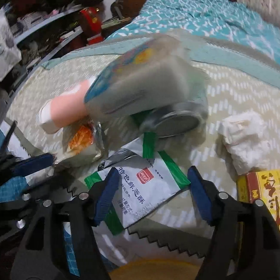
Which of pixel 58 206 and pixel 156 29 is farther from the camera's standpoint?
pixel 156 29

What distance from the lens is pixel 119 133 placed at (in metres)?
0.16

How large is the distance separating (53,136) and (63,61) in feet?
1.22

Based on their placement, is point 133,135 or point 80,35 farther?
point 80,35

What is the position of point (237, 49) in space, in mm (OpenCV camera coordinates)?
(236, -229, 204)

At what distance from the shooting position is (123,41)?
0.32 metres

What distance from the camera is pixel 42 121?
0.12m

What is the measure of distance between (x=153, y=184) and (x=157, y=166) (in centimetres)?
1.7

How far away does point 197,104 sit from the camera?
93 millimetres

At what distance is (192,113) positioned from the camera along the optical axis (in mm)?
95

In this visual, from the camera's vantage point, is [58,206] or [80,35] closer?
[58,206]

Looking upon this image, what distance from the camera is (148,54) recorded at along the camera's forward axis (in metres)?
0.07

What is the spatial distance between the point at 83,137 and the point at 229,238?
0.15m

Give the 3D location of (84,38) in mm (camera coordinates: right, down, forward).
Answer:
(-803, -1363, 1305)

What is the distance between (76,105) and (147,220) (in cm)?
13.0

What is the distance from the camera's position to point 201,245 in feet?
0.26

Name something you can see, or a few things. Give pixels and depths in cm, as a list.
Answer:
- green-edged wrapper (140,183): 11.9 cm

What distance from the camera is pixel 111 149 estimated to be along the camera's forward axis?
151 millimetres
